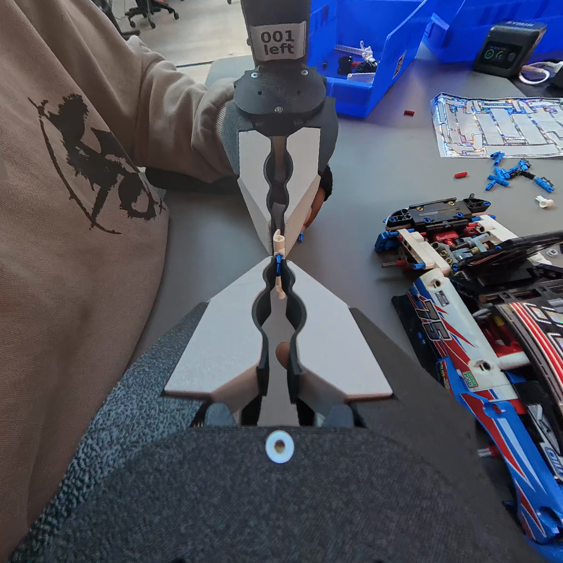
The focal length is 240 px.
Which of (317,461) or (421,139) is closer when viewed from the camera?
(317,461)

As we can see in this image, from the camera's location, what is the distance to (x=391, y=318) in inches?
8.80

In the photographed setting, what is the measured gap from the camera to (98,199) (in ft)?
0.743

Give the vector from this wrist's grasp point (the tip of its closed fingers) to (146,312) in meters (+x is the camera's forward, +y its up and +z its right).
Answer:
(0.093, -0.046, -0.140)

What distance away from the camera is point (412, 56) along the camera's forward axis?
1.556 feet

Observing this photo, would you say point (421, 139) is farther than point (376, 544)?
Yes

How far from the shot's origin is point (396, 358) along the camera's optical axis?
0.241 ft

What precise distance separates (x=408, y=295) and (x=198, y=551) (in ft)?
0.750

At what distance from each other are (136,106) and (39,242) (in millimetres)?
227

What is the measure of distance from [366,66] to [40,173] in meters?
0.540

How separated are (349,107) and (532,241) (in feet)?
1.177

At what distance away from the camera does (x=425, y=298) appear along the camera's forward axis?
0.649ft

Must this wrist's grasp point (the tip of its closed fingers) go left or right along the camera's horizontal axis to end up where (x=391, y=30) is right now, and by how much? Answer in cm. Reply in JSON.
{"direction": "right", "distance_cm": 22.5}

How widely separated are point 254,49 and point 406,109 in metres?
0.343

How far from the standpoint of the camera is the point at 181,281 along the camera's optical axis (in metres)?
0.267

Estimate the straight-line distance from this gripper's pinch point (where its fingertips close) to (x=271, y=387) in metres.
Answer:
0.117

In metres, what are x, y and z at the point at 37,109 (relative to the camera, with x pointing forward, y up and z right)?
(0.191, 0.139, -0.197)

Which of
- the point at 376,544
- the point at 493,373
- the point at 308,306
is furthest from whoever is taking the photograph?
the point at 493,373

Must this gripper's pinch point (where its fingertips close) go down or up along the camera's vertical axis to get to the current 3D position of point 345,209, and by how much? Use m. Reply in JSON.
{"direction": "up", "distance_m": 0.077}

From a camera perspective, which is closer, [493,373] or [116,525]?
[116,525]

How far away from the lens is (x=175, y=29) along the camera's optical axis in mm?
2983

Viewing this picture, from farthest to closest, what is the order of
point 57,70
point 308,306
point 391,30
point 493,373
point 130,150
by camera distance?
point 391,30, point 130,150, point 57,70, point 493,373, point 308,306

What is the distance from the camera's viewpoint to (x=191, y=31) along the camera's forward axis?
2894 mm

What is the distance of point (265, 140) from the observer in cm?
17.9

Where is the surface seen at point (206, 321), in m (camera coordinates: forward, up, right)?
(0.087, -0.015, -0.027)

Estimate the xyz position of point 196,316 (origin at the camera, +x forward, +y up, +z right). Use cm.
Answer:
(8.9, -1.3, -3.2)

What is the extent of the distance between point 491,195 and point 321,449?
14.64 inches
